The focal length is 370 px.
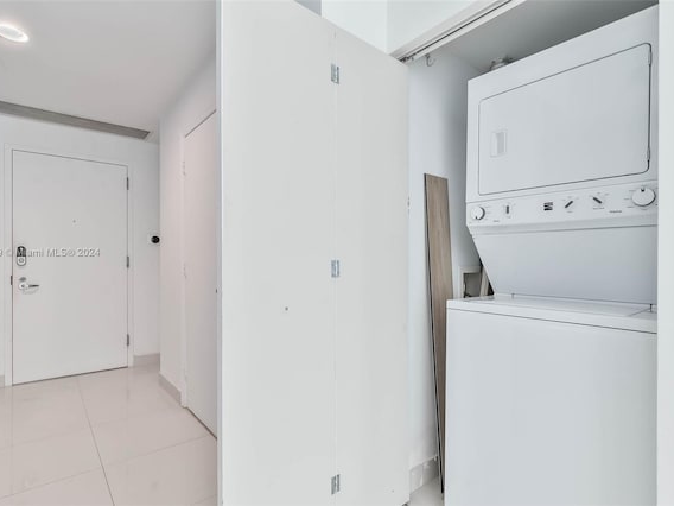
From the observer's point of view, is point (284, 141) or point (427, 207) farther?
point (427, 207)

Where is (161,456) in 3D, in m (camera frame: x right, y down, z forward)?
(-1.06, 1.23, 2.18)

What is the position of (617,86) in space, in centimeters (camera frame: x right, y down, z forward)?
(105, -62, 139)

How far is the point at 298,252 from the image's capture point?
1396mm

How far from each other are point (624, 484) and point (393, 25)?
2.09 m

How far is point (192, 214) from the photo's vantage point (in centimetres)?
275

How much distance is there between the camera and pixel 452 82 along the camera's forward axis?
2.19 meters

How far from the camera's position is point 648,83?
1315 mm

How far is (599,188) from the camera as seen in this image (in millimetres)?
1432

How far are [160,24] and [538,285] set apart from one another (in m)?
2.46

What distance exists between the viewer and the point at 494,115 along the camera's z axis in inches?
68.8

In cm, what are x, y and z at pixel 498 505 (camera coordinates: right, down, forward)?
(67, 104, 152)

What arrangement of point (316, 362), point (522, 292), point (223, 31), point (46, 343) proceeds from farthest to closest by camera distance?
point (46, 343), point (522, 292), point (316, 362), point (223, 31)

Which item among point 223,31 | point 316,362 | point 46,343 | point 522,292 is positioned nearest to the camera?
point 223,31

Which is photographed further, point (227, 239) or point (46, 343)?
point (46, 343)

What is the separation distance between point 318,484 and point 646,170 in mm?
1690

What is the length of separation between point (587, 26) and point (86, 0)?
2529 mm

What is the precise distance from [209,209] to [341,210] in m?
1.30

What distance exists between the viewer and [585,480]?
1.30 metres

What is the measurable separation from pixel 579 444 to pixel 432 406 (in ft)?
2.70

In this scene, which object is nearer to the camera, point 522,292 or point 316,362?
point 316,362

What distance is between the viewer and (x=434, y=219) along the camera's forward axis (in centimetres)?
204

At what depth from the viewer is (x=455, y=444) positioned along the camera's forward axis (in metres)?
1.69
